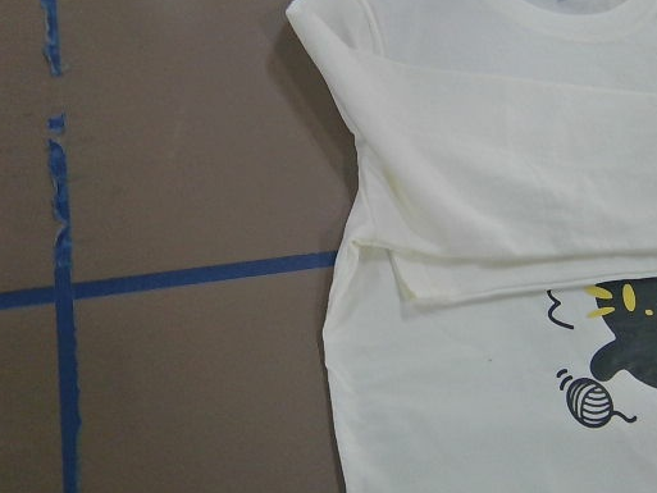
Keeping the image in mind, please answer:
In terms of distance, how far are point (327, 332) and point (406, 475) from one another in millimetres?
91

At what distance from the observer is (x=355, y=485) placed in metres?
0.323

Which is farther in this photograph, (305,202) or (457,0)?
(457,0)

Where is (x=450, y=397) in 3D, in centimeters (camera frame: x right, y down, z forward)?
(7.2, 8.9, 34.9)

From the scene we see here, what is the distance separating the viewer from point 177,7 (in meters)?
0.411

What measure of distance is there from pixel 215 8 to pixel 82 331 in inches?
9.26

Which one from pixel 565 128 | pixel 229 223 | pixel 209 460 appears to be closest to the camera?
pixel 209 460

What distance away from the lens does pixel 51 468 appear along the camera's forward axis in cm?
30.3

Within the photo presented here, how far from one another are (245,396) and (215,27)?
0.248 metres

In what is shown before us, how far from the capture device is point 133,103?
1.249 feet

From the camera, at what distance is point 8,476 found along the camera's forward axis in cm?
29.9

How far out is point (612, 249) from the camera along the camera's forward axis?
1.328 ft

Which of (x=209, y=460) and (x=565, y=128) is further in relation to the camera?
(x=565, y=128)

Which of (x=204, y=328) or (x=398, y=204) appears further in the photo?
(x=398, y=204)

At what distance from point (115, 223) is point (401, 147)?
0.189 m

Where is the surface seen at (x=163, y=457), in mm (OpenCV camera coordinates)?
(-86, 111, 314)

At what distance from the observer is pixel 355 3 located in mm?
439

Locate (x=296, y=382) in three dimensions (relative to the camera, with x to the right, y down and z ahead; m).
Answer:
(-0.018, 0.077, 0.339)

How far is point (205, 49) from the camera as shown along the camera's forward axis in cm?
40.4

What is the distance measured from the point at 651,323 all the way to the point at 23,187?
1.326 feet

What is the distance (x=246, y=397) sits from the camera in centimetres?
33.1

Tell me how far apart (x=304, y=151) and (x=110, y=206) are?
0.124 metres

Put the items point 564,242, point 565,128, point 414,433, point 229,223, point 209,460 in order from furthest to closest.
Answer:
point 565,128
point 564,242
point 229,223
point 414,433
point 209,460
